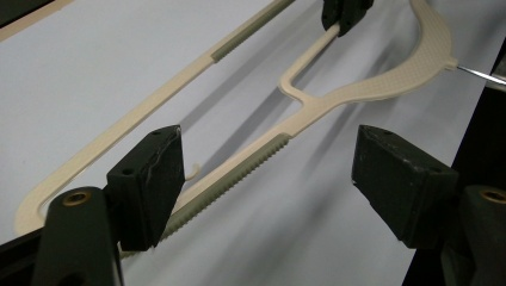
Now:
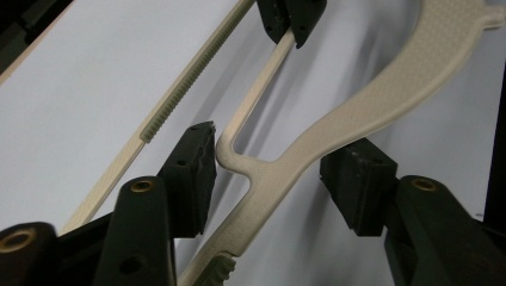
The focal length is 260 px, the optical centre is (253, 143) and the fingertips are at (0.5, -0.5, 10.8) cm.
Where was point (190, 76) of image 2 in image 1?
[249, 30]
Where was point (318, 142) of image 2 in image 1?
[346, 95]
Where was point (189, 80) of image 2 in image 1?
[248, 32]
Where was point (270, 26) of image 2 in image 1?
[326, 15]
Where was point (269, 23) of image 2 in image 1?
[326, 13]
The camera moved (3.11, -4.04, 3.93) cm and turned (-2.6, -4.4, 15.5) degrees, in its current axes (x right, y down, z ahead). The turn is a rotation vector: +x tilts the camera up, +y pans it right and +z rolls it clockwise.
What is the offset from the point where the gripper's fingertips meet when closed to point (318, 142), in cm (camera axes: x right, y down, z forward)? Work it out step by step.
Match in image 1: (346, 95)
Lens distortion: small
Without the rotation = (346, 95) rotated by (2.6, 4.4, -15.5) degrees = (351, 54)
Shift in y = 54 − 142 = -88 px
Pixels from centre = 54 − 143 = -89 px
Depth = (focal length × move down − pixels from centre × move ahead) ÷ shift = (260 × (-4.04) − (-89) × 3.93) ÷ (-88) = (-1050.4 − (-349.77)) ÷ (-88) = -700.63 ÷ (-88) = 8.0 cm
Right of the camera = (x − centre x) × depth ÷ focal length = (318 − 253) × 8.0 ÷ 260 = 2.0 cm
Down from the camera = (y − centre y) × depth ÷ focal length = (142 − 143) × 8.0 ÷ 260 = 0.0 cm
From the fingertips = (right, down, depth) − fingertips = (2.0, 0.0, 8.0) − (0.5, -0.5, 10.8) = (1.5, 0.5, -2.8) cm
Between the fingers? maybe
